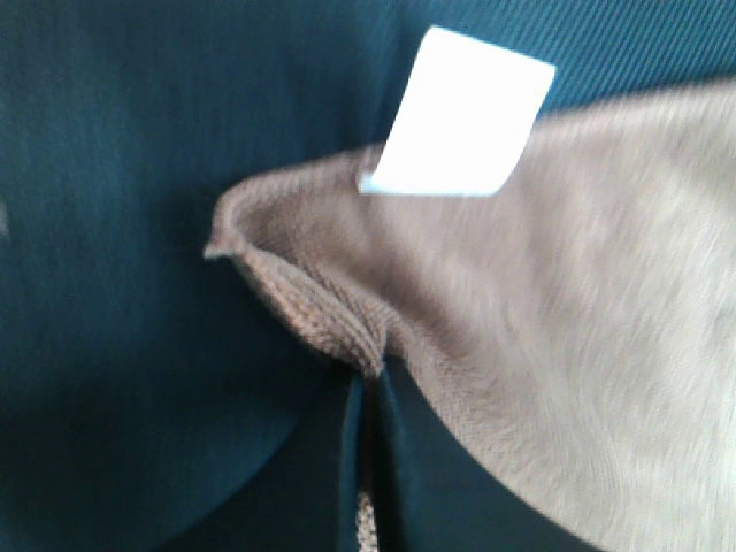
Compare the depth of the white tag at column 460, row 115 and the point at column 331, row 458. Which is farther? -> white tag at column 460, row 115
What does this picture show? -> A close-up of a beige-brown cloth with a white tag at its edge, pinched by dark gripper tips over a dark blue fabric-like surface.
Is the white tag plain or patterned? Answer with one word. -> Plain
